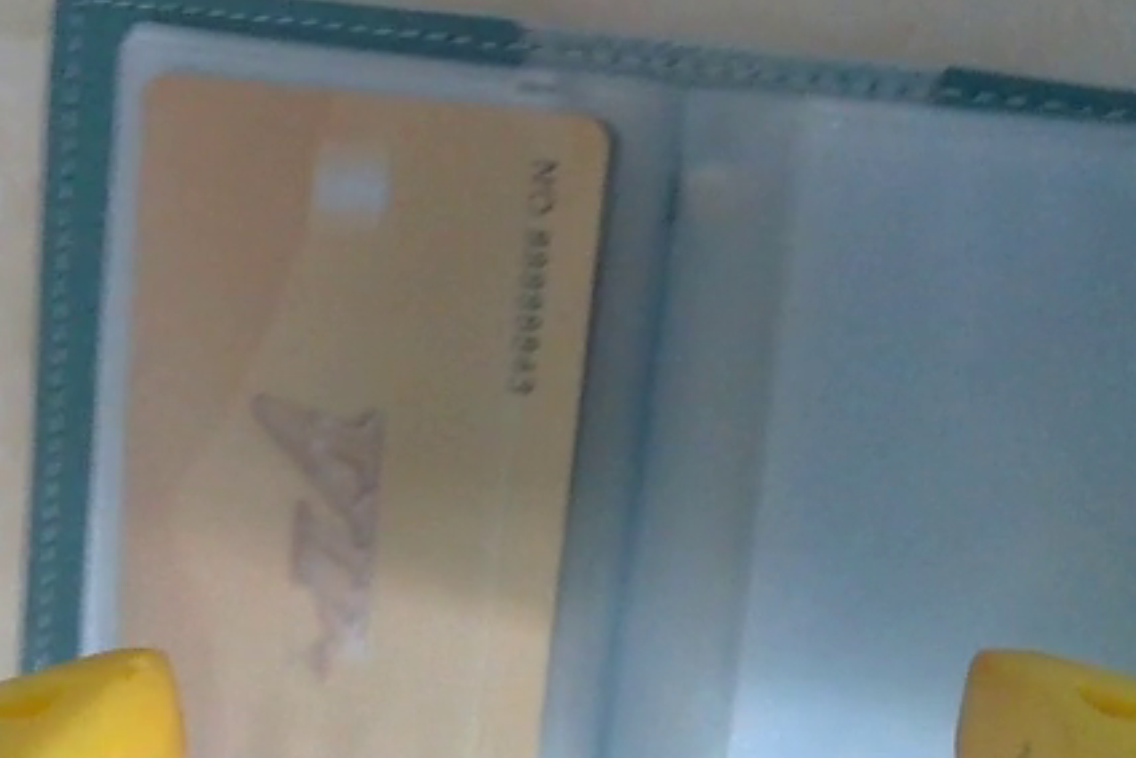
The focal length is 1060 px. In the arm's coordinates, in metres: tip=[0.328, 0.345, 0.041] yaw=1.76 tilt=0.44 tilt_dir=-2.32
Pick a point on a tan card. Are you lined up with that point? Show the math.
Tan card: pixel (352, 483)
Where the gripper would land: (620, 620)
Offset right in the picture ~ -0.031 m
Offset up in the picture ~ 0.013 m
Picture right, in the arm's axes = (cos(yaw), sin(yaw)) = (cos(1.76), sin(1.76)) = (-0.188, 0.982)
Picture up, in the arm's axes = (-sin(yaw), cos(yaw)) = (-0.982, -0.188)
Move = offset right * picture right + offset up * picture up = -0.031 * (-0.188, 0.982) + 0.013 * (-0.982, -0.188) = (-0.007, -0.033) m
Goal = tip + move = (0.328, 0.345) + (-0.007, -0.033) = (0.321, 0.312) m
Distance to move = sqrt((-0.007)**2 + (-0.033)**2) = 0.034 m
Lined up (within 0.02 m)? 0.034 >= 0.02, so no
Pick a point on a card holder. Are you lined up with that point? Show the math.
Card holder: pixel (1022, 456)
Where the gripper would land: (620, 620)
Offset right in the picture ~ 0.038 m
Offset up in the picture ~ 0.020 m
Picture right, in the arm's axes = (cos(yaw), sin(yaw)) = (cos(1.76), sin(1.76)) = (-0.188, 0.982)
Picture up, in the arm's axes = (-sin(yaw), cos(yaw)) = (-0.982, -0.188)
Move = offset right * picture right + offset up * picture up = 0.038 * (-0.188, 0.982) + 0.020 * (-0.982, -0.188) = (-0.027, 0.034) m
Goal = tip + move = (0.328, 0.345) + (-0.027, 0.034) = (0.301, 0.379) m
Distance to move = sqrt((-0.027)**2 + 0.034**2) = 0.043 m
Lined up (within 0.02 m)? 0.043 >= 0.02, so no
